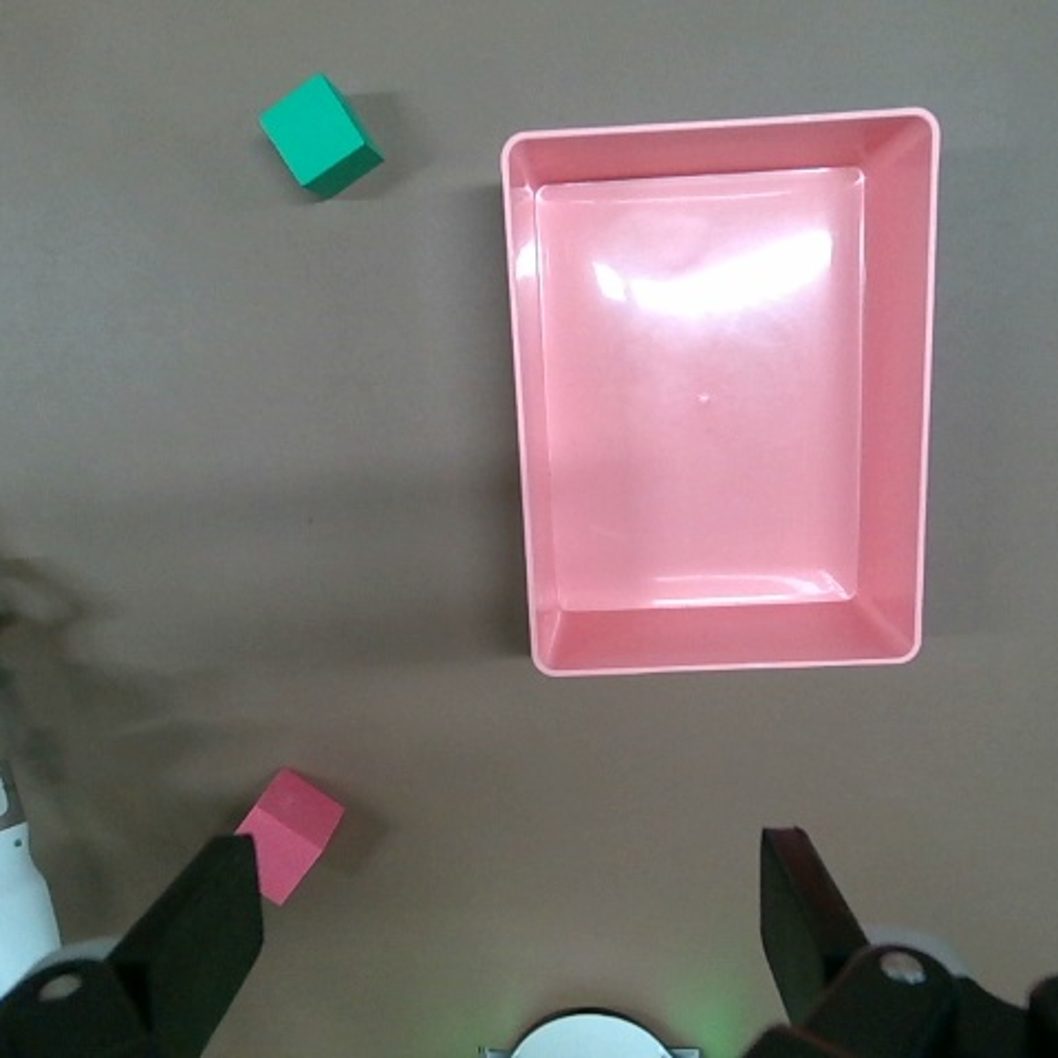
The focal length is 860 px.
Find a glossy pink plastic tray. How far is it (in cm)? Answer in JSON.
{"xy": [721, 281], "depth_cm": 57.6}
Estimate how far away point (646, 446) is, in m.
0.604
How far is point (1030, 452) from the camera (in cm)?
59.3
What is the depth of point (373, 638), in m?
0.645
